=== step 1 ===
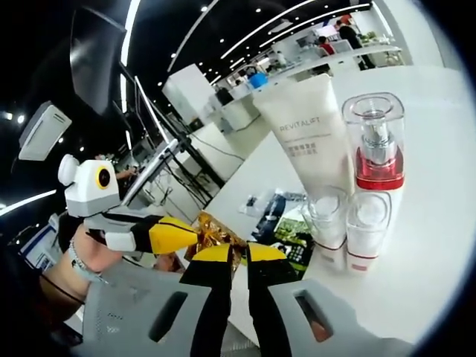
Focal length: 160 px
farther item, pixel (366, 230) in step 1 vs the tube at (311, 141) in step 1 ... tube at (311, 141) in step 1
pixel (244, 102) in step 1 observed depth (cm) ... 338
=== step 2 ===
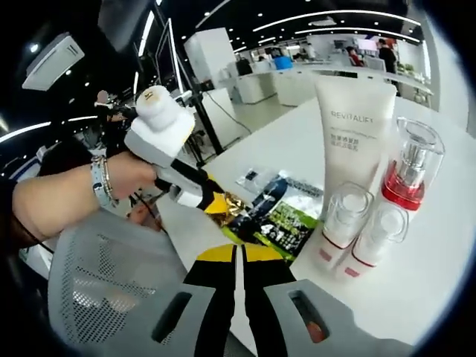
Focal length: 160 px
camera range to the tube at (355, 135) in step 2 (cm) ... 8
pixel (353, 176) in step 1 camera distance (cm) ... 9
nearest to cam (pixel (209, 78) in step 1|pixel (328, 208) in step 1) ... pixel (328, 208) in step 1
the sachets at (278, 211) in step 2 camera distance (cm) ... 23
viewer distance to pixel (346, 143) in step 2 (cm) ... 9
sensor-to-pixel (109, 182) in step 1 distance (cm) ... 15
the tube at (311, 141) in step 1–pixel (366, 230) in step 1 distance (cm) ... 7
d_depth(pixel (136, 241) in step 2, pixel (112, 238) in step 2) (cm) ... 4
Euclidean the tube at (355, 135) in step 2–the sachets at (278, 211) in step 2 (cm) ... 17
